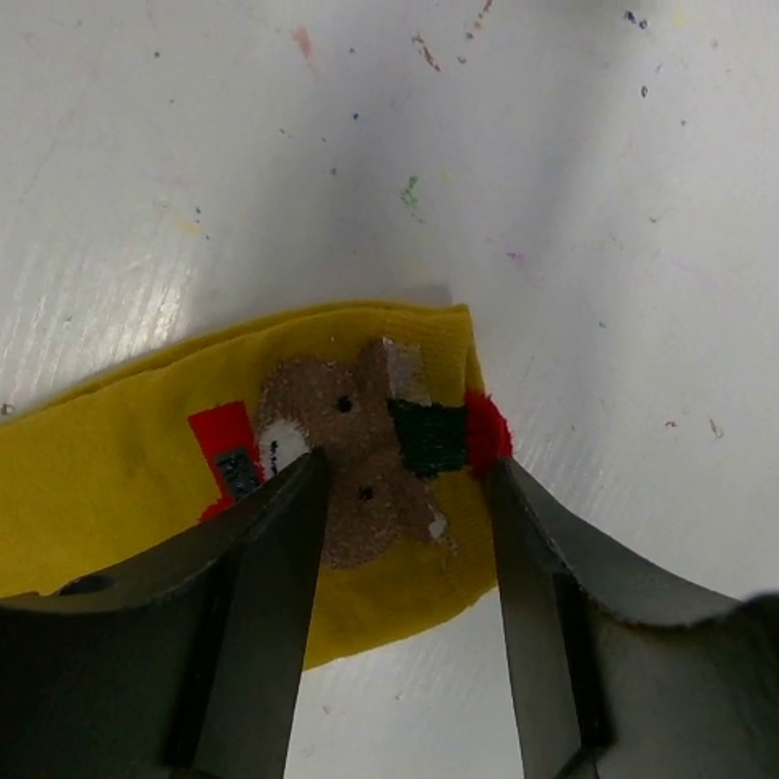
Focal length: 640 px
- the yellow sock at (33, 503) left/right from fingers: left 0.078 meters
